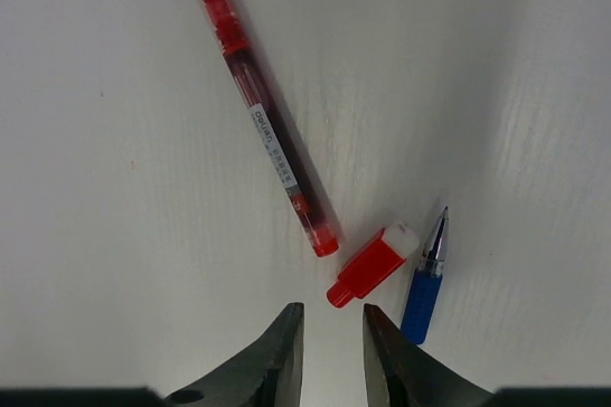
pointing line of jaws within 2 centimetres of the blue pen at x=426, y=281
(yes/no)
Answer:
no
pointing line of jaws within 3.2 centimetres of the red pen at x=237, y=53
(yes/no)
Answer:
no
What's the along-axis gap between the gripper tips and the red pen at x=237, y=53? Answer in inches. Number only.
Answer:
2.4
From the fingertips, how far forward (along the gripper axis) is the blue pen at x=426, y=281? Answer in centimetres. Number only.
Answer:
1.4
